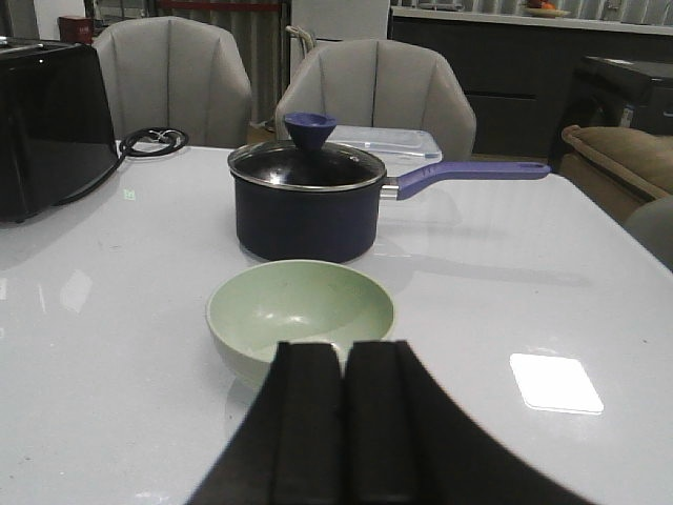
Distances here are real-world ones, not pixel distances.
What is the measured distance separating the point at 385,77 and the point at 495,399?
43.54 inches

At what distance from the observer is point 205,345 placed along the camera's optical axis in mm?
419

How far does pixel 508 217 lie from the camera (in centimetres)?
71.5

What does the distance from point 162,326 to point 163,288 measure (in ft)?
0.202

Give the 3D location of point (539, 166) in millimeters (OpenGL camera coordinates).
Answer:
(226, 80, -569)

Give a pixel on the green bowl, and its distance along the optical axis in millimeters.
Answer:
[300,314], 439 millimeters

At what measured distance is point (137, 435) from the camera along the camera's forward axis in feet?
1.088

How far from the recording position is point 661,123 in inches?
66.92

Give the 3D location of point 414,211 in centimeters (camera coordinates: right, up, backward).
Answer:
(11.2, 3.9, -71.0)

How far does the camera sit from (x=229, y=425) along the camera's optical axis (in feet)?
1.126

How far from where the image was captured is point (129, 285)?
49.2cm

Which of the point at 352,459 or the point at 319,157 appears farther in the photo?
the point at 319,157

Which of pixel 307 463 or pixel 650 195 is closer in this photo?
pixel 307 463

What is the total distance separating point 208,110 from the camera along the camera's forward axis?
1541 millimetres

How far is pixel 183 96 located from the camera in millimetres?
1548

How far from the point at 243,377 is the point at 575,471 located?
21.8 cm

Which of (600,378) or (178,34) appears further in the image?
(178,34)

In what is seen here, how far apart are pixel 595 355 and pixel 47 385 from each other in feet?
1.403
